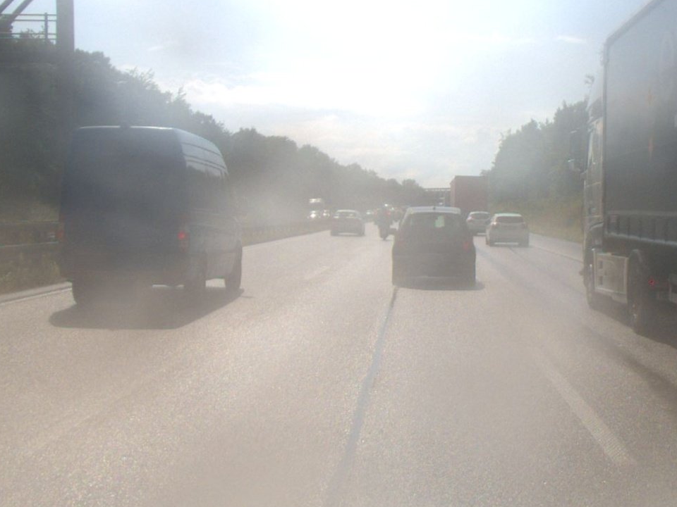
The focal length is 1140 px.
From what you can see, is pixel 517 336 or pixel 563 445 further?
pixel 517 336

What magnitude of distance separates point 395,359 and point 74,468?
5606mm

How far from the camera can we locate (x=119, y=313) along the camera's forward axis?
1710 centimetres

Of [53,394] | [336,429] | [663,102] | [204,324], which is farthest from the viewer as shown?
[204,324]

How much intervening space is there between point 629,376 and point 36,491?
6.22 metres

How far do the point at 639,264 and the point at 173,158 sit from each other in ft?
21.9

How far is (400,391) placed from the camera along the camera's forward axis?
9.93m

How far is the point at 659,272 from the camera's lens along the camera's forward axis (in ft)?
43.8

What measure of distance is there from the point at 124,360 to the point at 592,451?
6.04 meters

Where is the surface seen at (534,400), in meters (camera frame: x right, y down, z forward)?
(1.65, 1.18, 9.51)

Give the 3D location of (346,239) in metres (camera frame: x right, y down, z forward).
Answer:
(0.51, -0.80, 66.24)

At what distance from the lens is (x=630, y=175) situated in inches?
595

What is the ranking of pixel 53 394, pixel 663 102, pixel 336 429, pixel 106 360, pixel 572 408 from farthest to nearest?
pixel 663 102
pixel 106 360
pixel 53 394
pixel 572 408
pixel 336 429

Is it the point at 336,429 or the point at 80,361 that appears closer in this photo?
the point at 336,429

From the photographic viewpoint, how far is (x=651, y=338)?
13.9m

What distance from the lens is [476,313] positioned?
17.3 meters

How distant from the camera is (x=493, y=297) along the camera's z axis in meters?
20.2

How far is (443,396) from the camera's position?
9652mm

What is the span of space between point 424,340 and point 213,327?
3.16 meters

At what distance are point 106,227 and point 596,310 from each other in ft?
24.9

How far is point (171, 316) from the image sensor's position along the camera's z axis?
53.9 feet

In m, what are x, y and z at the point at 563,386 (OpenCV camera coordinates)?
(2.01, 1.14, 10.07)

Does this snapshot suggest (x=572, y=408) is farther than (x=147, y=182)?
No
